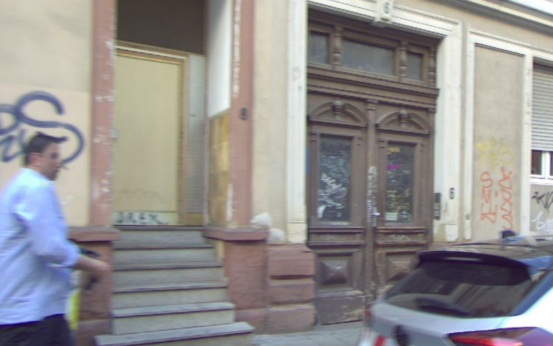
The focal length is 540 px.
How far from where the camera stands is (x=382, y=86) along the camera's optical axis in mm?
6880

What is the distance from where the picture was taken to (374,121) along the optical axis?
6.84 m

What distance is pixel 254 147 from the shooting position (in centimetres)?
600

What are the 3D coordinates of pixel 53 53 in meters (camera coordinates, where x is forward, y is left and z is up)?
(5.22, 1.97, 1.01)

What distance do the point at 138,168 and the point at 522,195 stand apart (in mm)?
5370

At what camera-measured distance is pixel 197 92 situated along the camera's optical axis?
688 centimetres

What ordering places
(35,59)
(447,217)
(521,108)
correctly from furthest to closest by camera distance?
1. (521,108)
2. (447,217)
3. (35,59)

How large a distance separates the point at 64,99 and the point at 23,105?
0.34 meters

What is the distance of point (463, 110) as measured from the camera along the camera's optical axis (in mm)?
7219

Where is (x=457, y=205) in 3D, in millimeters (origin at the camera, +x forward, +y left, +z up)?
(7115, -2479, -423)

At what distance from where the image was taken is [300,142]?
6.31m

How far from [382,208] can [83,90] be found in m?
3.74

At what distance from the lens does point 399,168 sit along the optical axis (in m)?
7.95

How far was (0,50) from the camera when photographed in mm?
5094

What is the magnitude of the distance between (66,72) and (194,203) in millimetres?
2139

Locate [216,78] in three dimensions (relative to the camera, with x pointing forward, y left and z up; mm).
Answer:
(6335, 653, 1029)

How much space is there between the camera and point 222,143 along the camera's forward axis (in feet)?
19.6

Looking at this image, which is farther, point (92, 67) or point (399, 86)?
point (399, 86)

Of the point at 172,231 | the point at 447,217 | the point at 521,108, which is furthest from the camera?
the point at 521,108

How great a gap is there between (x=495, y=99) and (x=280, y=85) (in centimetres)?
342

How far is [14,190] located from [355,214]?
4503mm

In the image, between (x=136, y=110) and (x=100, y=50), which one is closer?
(x=100, y=50)

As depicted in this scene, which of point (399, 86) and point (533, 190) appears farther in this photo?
point (533, 190)
